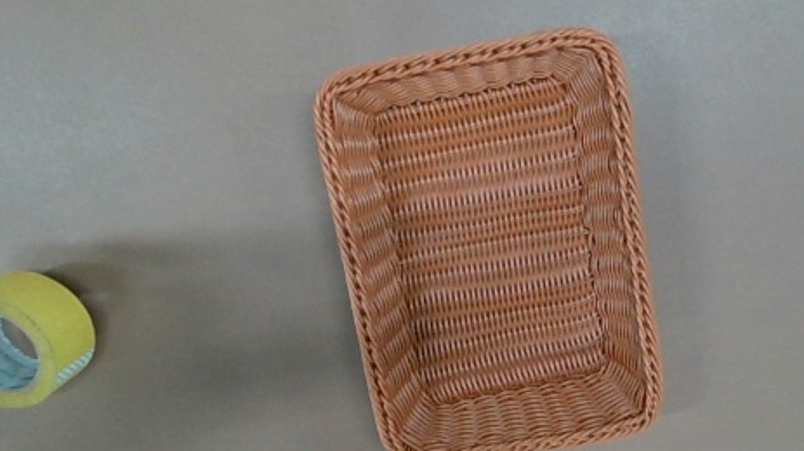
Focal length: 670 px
the basket span across ... 246 millimeters
sensor-to-basket distance ... 602 millimeters
distance camera to the tape ... 576 millimeters
